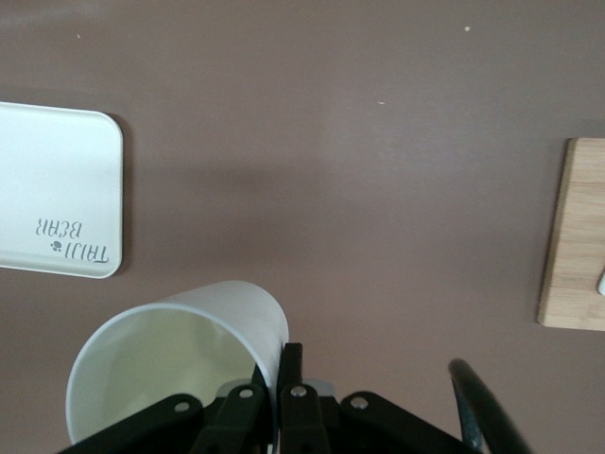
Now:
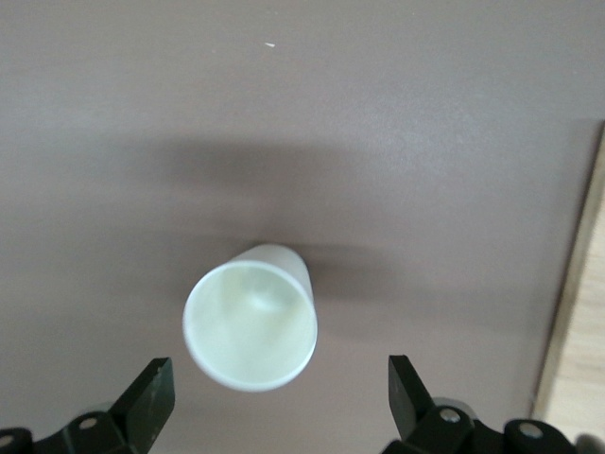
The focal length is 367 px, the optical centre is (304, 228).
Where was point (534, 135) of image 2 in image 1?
[530, 148]
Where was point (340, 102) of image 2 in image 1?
[421, 134]
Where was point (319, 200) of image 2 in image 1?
[409, 190]
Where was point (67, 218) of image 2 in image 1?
[255, 207]
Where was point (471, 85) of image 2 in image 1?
[494, 122]
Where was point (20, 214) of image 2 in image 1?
[226, 206]
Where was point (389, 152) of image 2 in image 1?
[449, 161]
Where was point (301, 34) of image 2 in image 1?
[399, 97]
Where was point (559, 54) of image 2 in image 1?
[541, 104]
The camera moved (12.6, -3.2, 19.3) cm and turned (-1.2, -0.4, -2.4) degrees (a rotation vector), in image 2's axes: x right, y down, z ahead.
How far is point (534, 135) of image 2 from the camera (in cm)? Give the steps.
In image 1: (530, 148)
Lens distortion: small
Without the rotation = (530, 148) rotated by (1.2, 0.4, 2.4) degrees = (538, 149)
Shift in y = 149 - 135 = 14 px
Pixels from centre = 149 - 228 = -79 px
Depth = (focal length * move down - pixels from centre * move ahead) / shift = (367 * (-3.2) - (-79) * 19.3) / 14 = (-1174.4 - (-1524.7)) / 14 = 350.3 / 14 = 25.0 cm
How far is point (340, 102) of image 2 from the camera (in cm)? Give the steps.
In image 1: (421, 134)
Lens distortion: small
Without the rotation = (421, 134) rotated by (1.2, 0.4, 2.4) degrees = (429, 131)
Shift in x = 429 - 340 = 89 px
Pixels from centre = 429 - 304 = 125 px
Depth = (focal length * move right - pixels from centre * move ahead) / shift = (367 * 12.6 - 125 * 19.3) / 89 = (4624.2 - 2412.5) / 89 = 2211.7 / 89 = 24.9 cm
